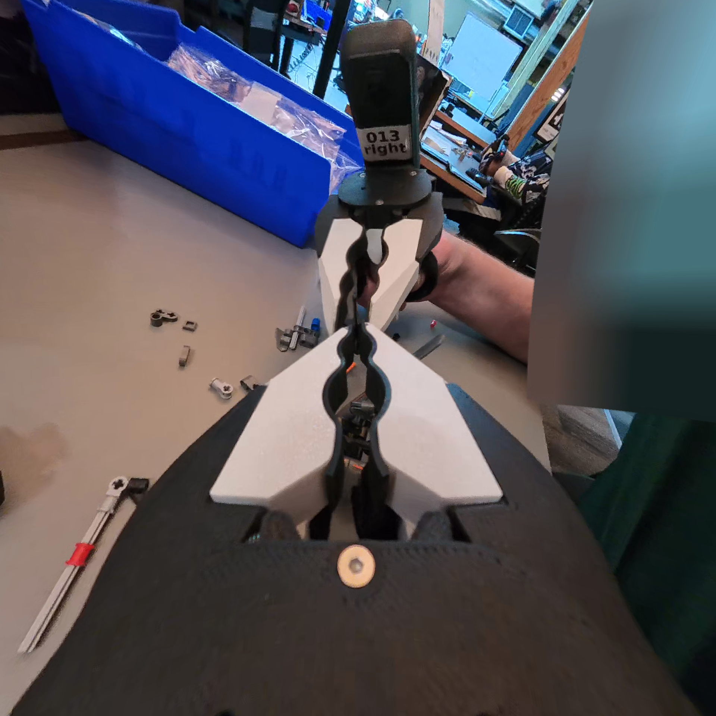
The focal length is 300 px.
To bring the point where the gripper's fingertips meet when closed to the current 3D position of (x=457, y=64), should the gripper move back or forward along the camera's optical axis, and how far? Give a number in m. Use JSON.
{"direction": "forward", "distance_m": 4.016}

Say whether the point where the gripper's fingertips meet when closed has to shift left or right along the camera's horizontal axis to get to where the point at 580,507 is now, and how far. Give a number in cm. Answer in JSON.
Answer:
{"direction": "right", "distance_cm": 20.4}

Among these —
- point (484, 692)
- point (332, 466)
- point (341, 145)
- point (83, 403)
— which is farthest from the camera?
point (341, 145)

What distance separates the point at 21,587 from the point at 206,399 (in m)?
0.108

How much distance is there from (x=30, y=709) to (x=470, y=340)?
40.3 centimetres

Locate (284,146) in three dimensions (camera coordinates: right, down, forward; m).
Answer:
(-0.067, -0.193, 0.275)

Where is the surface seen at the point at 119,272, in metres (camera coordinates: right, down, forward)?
(-0.184, -0.066, 0.232)

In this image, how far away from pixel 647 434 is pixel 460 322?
0.225 meters

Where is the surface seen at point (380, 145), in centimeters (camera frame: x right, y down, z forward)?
(1.7, -15.9, 22.5)

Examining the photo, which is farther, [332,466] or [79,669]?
[332,466]

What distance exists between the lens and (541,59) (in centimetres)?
439.4

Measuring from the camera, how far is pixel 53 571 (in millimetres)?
128

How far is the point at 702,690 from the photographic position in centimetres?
15.2

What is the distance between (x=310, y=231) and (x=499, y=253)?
851 mm

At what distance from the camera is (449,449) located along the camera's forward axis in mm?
74

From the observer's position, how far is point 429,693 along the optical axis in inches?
1.48

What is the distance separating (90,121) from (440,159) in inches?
58.50

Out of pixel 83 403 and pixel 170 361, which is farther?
pixel 170 361

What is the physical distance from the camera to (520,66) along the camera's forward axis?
15.053 feet

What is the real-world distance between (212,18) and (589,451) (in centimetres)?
307.6

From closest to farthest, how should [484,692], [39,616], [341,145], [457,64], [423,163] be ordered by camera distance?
[484,692]
[39,616]
[341,145]
[423,163]
[457,64]

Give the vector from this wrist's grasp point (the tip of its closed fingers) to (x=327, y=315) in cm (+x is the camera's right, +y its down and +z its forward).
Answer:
(-1.9, -1.1, 3.7)

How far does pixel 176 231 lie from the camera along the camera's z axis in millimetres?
286

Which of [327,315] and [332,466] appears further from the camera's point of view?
[327,315]

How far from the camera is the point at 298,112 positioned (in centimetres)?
40.7

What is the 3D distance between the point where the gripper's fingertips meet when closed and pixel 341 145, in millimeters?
409

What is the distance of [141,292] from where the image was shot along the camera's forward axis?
0.230m
